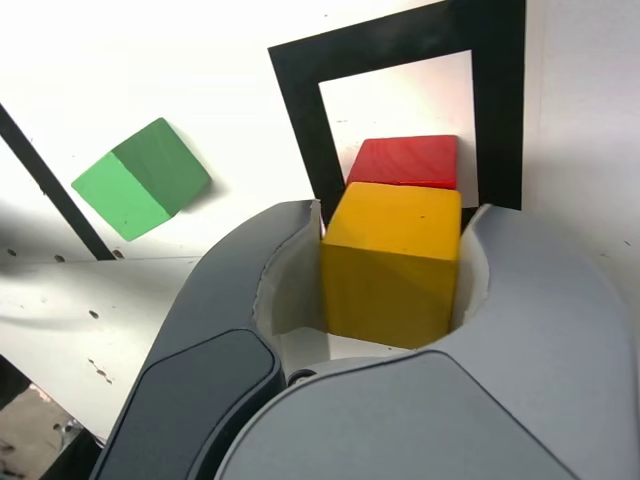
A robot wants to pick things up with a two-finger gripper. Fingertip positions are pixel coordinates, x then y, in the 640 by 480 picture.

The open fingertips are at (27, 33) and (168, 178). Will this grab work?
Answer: No

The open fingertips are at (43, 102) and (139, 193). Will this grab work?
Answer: No

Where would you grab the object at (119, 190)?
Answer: [[91, 100], [209, 230]]

